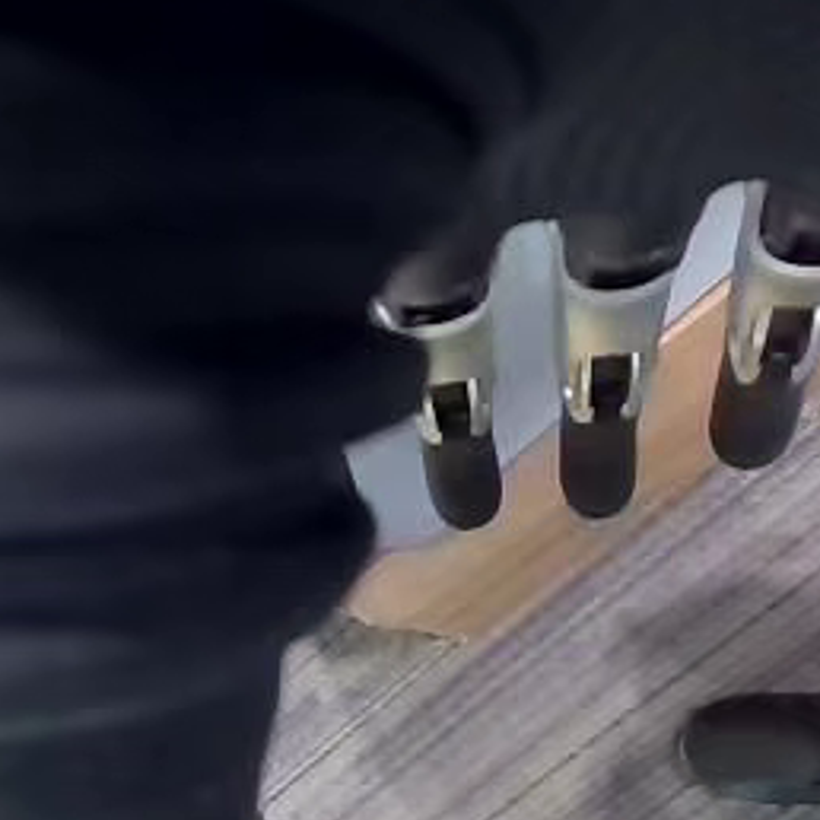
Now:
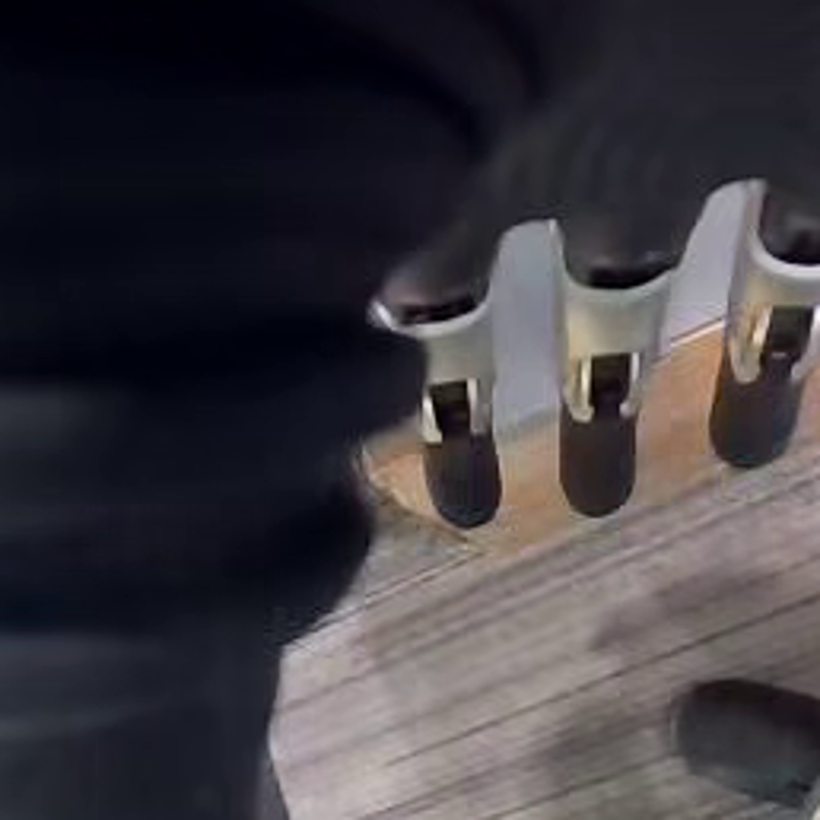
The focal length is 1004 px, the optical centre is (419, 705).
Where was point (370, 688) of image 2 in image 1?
[384, 802]
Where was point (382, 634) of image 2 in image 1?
[382, 747]
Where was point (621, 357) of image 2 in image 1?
on the gripper
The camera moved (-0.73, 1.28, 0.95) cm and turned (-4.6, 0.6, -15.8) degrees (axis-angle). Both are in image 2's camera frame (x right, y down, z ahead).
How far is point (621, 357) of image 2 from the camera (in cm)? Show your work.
Same point in image 1: it moves with the camera, so can't triangulate
Estimated depth: about 19.2 cm
